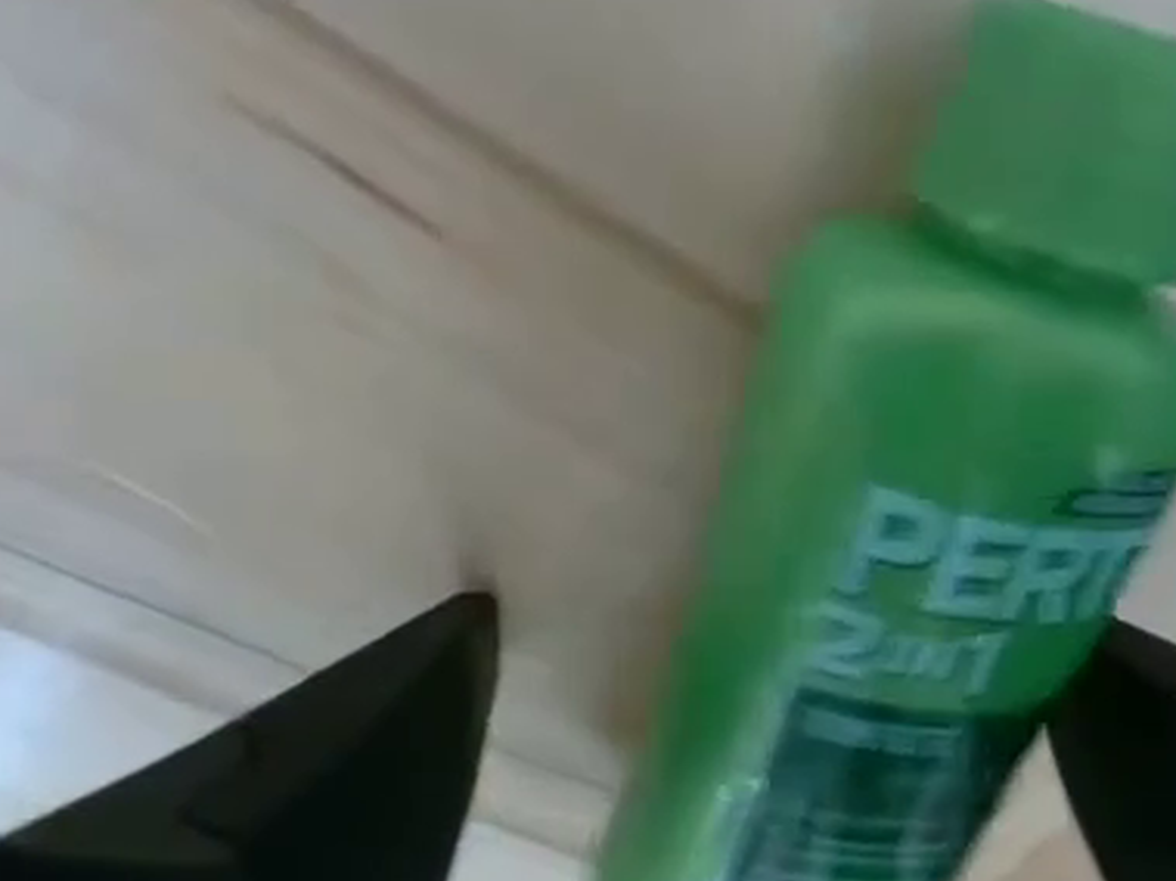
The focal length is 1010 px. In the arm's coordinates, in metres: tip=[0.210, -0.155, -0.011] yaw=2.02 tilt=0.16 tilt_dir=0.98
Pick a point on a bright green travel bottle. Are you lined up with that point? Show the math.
Bright green travel bottle: at (985, 404)
Going straight down, the gripper lands at: (770, 638)
Offset right in the picture ≈ 0.009 m
Offset up in the picture ≈ 0.038 m
Picture right, in the arm's axes = (cos(yaw), sin(yaw)) = (cos(2.02), sin(2.02)) = (-0.434, 0.901)
Picture up, in the arm's axes = (-sin(yaw), cos(yaw)) = (-0.901, -0.434)
Move = offset right · picture right + offset up · picture up = 0.009 · (-0.434, 0.901) + 0.038 · (-0.901, -0.434) = (-0.038, -0.008) m
New position = tip + move = (0.210, -0.155) + (-0.038, -0.008) = (0.172, -0.163) m
Length of the move = √((-0.038)² + (-0.008)²) = 0.039 m
Lined up (within 0.02 m)? 0.039 ≥ 0.02, so no
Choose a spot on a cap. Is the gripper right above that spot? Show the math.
Cap: at (1099, 122)
Going straight down, the gripper lands at: (770, 638)
Offset right in the picture ≈ 0.018 m
Offset up in the picture ≈ 0.056 m
Picture right, in the arm's axes = (cos(yaw), sin(yaw)) = (cos(2.02), sin(2.02)) = (-0.434, 0.901)
Picture up, in the arm's axes = (-sin(yaw), cos(yaw)) = (-0.901, -0.434)
Move = offset right · picture right + offset up · picture up = 0.018 · (-0.434, 0.901) + 0.056 · (-0.901, -0.434) = (-0.058, -0.008) m
New position = tip + move = (0.210, -0.155) + (-0.058, -0.008) = (0.152, -0.163) m
Length of the move = √((-0.058)² + (-0.008)²) = 0.059 m
Lined up (within 0.02 m)? 0.059 ≥ 0.02, so no
